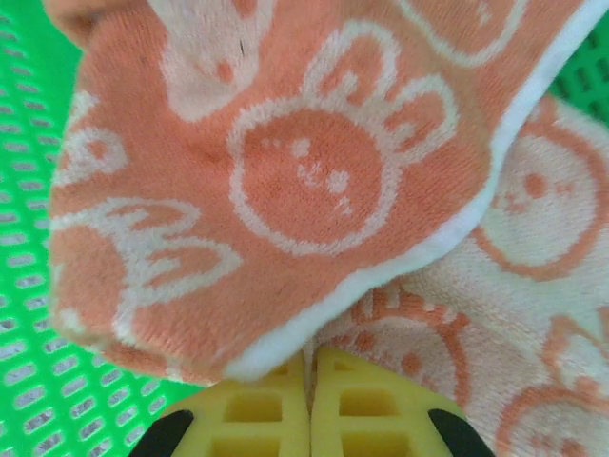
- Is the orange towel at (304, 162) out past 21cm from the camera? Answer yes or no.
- No.
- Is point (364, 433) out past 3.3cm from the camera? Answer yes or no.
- Yes.
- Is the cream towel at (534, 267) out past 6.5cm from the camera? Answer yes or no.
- Yes.
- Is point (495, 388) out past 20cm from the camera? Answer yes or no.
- No.
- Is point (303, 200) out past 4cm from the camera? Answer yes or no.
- Yes.
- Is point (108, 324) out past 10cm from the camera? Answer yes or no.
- No.
